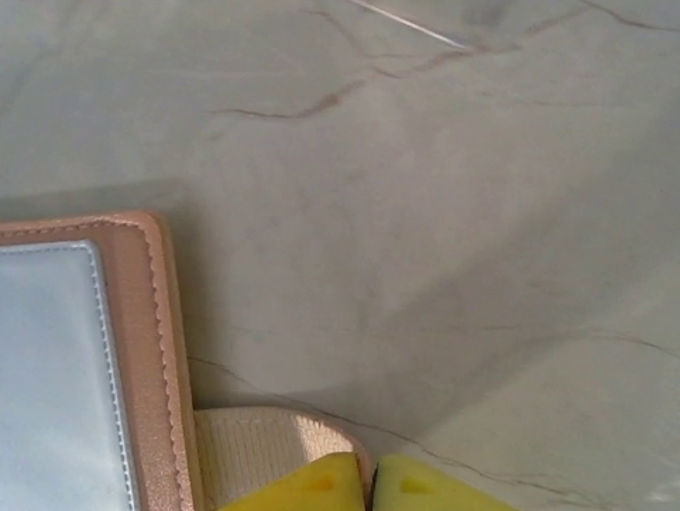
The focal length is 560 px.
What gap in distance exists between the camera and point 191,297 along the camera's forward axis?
114 millimetres

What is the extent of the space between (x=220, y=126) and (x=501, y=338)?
2.60 inches

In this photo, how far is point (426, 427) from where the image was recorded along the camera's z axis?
0.342 feet

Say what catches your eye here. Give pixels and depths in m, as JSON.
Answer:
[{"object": "beige strap", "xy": [261, 439], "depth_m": 0.111}]

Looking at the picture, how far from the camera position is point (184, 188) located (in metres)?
0.112

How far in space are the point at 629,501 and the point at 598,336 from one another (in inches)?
1.23

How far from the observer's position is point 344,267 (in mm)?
105

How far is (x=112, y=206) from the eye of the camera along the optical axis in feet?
0.381

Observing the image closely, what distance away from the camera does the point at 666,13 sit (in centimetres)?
8.7

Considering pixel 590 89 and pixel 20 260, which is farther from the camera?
pixel 20 260

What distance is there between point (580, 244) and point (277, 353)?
60mm

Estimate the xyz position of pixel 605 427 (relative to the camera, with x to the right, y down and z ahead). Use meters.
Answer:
(0.048, 0.031, 0.096)

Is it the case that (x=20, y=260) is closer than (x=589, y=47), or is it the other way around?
(x=589, y=47)

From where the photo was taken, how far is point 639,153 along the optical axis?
90 mm

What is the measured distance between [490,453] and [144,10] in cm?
10.7

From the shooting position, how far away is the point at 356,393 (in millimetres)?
107

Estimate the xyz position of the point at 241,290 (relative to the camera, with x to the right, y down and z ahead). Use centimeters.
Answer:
(-1.9, 0.7, 11.1)
